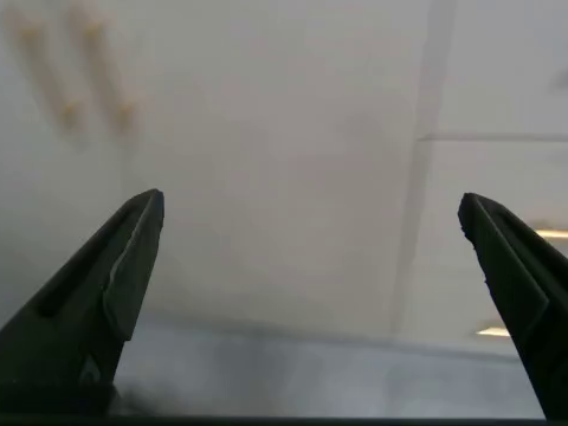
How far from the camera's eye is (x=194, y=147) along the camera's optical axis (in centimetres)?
51.6

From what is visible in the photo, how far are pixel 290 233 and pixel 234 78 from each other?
26.4 centimetres

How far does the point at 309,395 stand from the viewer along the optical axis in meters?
0.76

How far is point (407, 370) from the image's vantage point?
0.77m

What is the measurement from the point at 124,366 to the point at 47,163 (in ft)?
1.64

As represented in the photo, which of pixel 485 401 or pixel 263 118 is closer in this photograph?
pixel 263 118

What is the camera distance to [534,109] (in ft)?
1.36

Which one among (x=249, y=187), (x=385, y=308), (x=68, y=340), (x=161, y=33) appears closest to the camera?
(x=68, y=340)

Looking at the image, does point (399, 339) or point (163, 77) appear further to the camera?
point (399, 339)

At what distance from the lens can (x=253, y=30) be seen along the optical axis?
398 millimetres

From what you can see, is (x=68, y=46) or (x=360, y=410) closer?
(x=68, y=46)

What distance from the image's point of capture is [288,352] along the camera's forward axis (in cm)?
82.6

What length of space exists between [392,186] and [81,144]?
0.43 metres

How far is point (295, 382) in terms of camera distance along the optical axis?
779 millimetres

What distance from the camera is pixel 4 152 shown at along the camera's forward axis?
0.56 metres

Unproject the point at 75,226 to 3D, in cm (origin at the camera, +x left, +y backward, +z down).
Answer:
(35.4, -66.1, 2.3)

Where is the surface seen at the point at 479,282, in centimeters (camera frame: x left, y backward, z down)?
(-31.9, -62.9, 11.3)

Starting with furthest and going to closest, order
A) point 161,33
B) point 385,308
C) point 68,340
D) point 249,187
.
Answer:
point 385,308 → point 249,187 → point 161,33 → point 68,340

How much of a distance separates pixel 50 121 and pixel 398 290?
0.60 metres

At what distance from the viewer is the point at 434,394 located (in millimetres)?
740

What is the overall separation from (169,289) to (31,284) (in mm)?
318

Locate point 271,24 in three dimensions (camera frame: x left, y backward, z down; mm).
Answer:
(12, -391, -191)

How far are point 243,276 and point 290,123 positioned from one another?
34.7 cm
